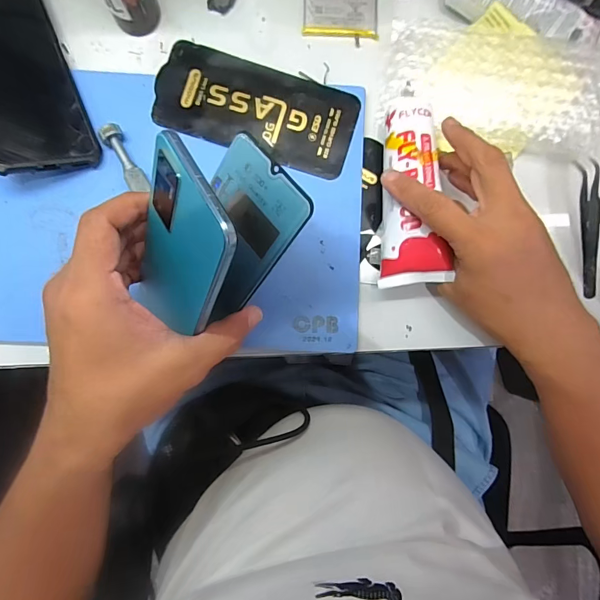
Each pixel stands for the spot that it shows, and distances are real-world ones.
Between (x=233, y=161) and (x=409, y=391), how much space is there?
1.193 feet

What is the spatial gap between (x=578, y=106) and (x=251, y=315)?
311 millimetres

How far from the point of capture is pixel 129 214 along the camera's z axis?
23.3 cm

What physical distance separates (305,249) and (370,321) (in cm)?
8.1

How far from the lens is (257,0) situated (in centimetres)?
35.9

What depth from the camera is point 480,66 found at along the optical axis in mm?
336

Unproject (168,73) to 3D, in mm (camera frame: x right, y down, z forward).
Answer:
(-108, -184, 342)

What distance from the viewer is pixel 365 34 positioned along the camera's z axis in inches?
14.09

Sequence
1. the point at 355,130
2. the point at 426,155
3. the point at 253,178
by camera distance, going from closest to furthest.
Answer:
the point at 253,178
the point at 426,155
the point at 355,130

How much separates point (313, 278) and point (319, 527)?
7.58 inches

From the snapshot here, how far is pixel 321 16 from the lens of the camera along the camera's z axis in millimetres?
355

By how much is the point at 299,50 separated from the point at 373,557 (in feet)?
1.329

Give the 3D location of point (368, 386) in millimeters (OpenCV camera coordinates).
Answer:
(88, 112, 505)

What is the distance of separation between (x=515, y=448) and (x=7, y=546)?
66.0 cm

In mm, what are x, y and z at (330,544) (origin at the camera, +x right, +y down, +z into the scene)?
(23, 179, 280)

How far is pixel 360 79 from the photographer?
1.156 ft

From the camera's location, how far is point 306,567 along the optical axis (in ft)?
0.837

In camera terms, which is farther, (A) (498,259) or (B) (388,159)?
(B) (388,159)

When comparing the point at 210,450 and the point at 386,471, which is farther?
the point at 210,450

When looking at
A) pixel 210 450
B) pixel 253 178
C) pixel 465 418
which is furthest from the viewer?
pixel 465 418

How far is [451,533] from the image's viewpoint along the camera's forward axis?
29.1 centimetres

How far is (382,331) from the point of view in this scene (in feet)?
1.100

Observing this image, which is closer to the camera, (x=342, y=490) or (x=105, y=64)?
(x=342, y=490)
